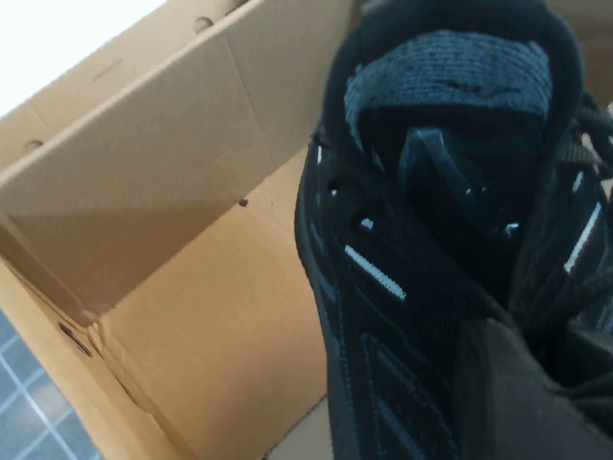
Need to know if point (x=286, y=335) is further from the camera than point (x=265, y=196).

no

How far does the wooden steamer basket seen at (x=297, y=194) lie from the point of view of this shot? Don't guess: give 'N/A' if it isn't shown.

N/A

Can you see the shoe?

yes

